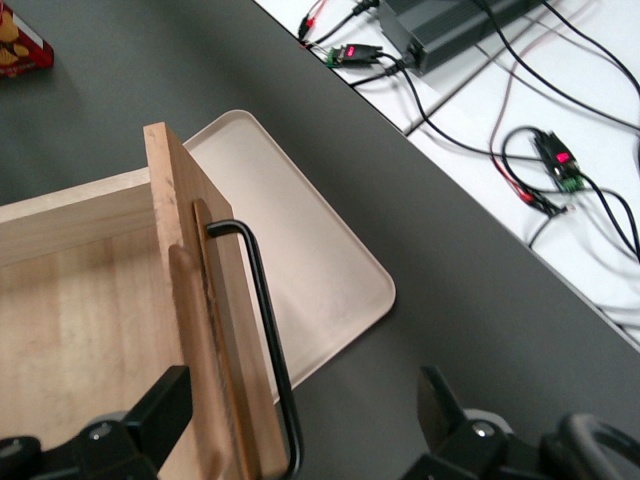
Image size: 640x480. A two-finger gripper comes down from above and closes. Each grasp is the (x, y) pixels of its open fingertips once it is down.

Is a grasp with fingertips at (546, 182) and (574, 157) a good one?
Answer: Yes

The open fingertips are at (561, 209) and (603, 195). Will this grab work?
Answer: No

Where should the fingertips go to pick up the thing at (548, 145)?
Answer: [[535, 180], [581, 153]]

